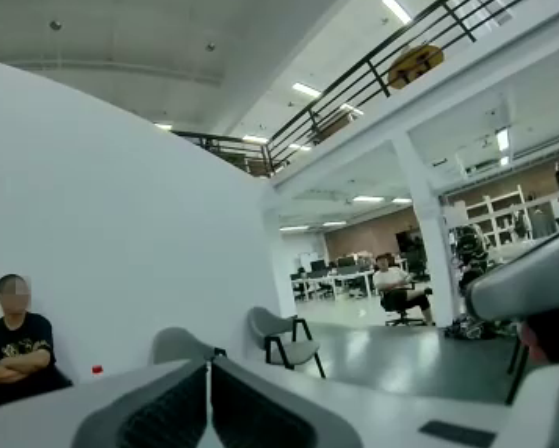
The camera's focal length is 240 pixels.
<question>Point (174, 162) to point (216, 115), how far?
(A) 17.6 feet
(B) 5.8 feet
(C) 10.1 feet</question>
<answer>A</answer>
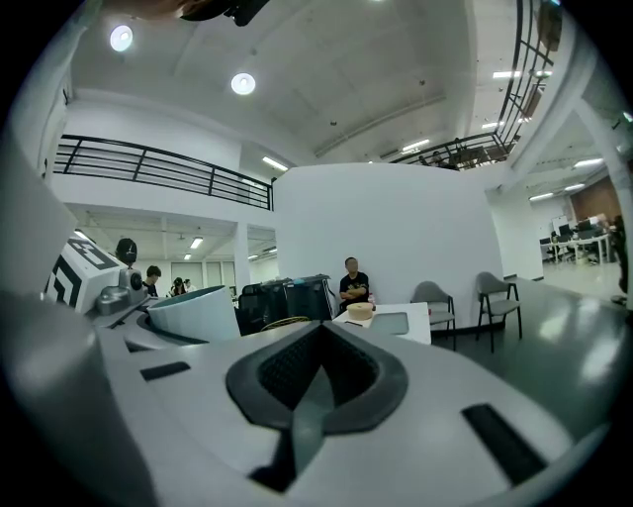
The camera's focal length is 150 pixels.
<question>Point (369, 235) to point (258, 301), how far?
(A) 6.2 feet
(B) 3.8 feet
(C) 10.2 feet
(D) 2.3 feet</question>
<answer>A</answer>
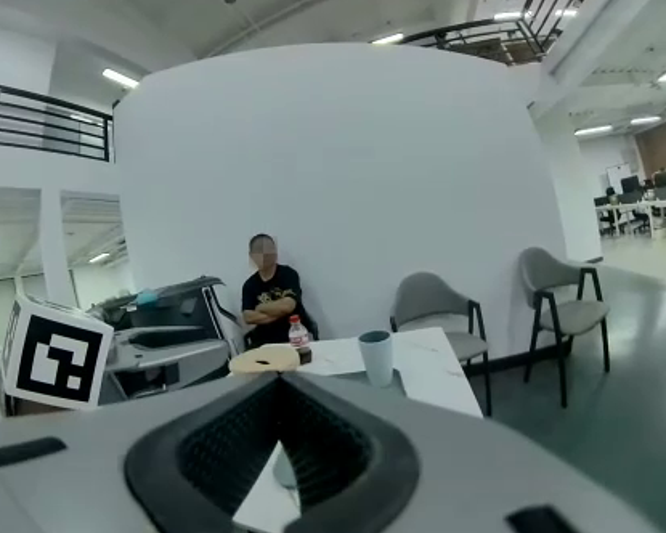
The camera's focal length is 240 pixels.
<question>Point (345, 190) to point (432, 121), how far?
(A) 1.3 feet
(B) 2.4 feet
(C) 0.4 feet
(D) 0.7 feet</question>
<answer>B</answer>
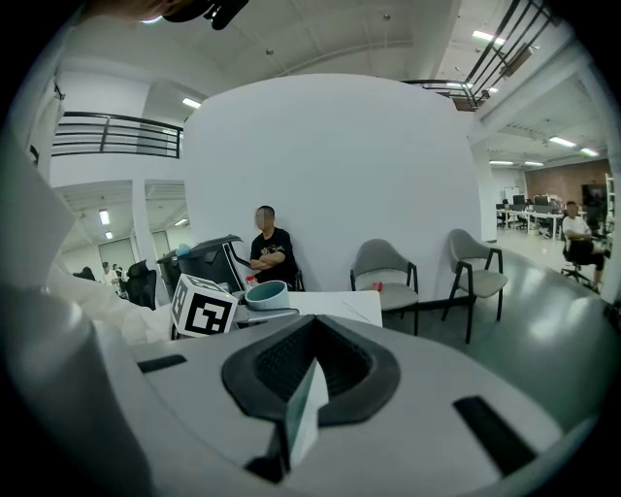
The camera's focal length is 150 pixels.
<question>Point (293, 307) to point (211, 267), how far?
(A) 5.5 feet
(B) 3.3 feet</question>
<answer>B</answer>
